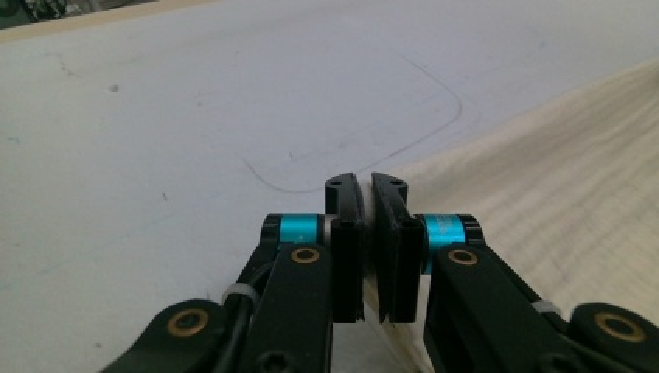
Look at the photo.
Prompt: For this image, determine the depth of the surface at [58, 212].
Response: Approximately 15.4 centimeters.

Prompt: how far away is the cloth located at [546, 173] from the camera in this shot
Response: The camera is 18.5 centimeters from the cloth located at [546, 173].

Prompt: The surface at [277, 44] closer than 60 centimeters to the lens? (Y/N)
Response: Y

Prompt: How far is the surface at [151, 48] from where the picture was taken?
Response: Roughly 24.6 centimeters from the viewpoint.

Prompt: By what amount is the surface at [177, 167] deeper than the surface at [384, 263]?
Response: It's 8.7 centimeters farther away.

Prompt: What is the distance between the cloth located at [546, 173] and the surface at [151, 48], measured point to point?
Response: Close to 27.4 centimeters.

Prompt: Tell me the distance between the camera and the surface at [78, 306].
Response: About 12.8 centimeters from the camera.

Prompt: How much is the distance from the surface at [58, 212] to the surface at [347, 137]?
Response: Roughly 14.7 centimeters.

